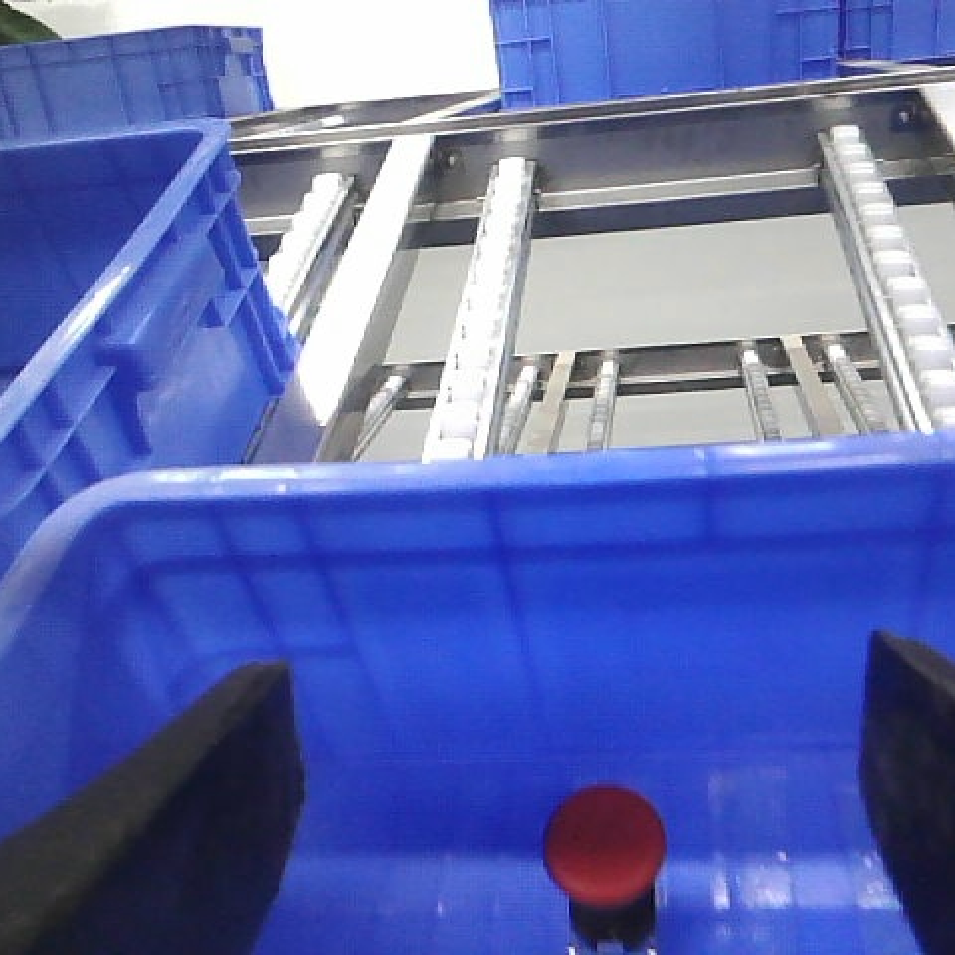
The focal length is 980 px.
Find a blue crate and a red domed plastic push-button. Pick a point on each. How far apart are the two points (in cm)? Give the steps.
Blue crate: pixel (90, 84), depth ≈ 155.7 cm
Red domed plastic push-button: pixel (607, 836), depth ≈ 30.9 cm
Difference across the image ≈ 103.0 cm
Depth difference = 155.7 - 30.9 = 124.8 cm
Total distance = sqrt(difference across the image^2 + depth difference^2) = sqrt(103.0^2 + 124.8^2) = 161.8 cm
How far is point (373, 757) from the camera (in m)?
0.419
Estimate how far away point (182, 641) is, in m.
0.365
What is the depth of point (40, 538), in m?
0.314
